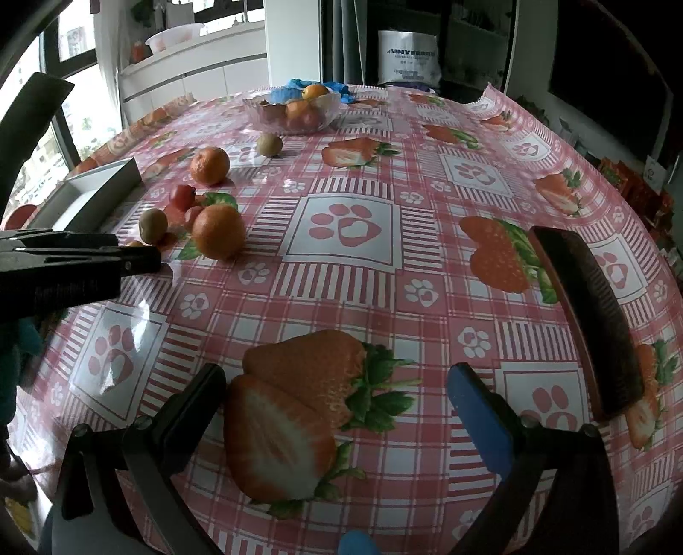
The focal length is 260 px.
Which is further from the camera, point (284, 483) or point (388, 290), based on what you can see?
point (388, 290)

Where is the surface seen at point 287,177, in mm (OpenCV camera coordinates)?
(-42, -101, 215)

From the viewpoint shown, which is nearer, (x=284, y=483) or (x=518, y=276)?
(x=284, y=483)

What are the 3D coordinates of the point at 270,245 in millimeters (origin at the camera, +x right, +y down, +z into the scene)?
(-41, -30, 163)

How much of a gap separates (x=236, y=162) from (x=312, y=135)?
0.326 feet

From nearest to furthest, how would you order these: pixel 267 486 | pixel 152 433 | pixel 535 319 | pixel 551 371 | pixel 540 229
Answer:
pixel 152 433 < pixel 267 486 < pixel 551 371 < pixel 535 319 < pixel 540 229

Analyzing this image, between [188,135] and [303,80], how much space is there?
100.8 centimetres

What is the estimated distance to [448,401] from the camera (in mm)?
105

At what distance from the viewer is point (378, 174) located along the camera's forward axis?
216 mm

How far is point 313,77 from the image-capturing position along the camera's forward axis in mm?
961

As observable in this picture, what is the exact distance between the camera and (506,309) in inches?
5.21

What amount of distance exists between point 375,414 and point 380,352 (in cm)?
3.0

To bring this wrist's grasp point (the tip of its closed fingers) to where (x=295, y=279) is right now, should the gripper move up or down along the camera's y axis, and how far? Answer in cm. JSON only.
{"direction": "up", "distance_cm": 4.3}

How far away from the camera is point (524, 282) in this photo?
0.474ft

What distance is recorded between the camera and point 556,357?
11.1 centimetres

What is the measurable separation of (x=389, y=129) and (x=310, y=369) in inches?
12.53

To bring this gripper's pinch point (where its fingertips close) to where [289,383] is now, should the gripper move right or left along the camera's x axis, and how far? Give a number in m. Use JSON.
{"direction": "left", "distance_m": 0.021}

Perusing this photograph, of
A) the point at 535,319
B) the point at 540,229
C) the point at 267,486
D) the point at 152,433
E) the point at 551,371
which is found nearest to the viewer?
the point at 152,433

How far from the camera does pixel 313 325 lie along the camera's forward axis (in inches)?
5.07

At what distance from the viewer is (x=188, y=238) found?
0.562 ft

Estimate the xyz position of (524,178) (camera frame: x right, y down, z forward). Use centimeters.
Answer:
(23.3, -13.9, 23.7)

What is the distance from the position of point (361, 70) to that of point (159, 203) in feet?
3.947

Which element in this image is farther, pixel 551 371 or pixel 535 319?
pixel 535 319

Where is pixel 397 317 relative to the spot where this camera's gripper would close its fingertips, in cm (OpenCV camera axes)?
(3.1, -2.4, 0.2)

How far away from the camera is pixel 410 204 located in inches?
7.42

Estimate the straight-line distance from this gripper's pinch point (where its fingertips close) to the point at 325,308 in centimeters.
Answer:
2.9

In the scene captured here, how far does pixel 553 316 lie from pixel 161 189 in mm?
366
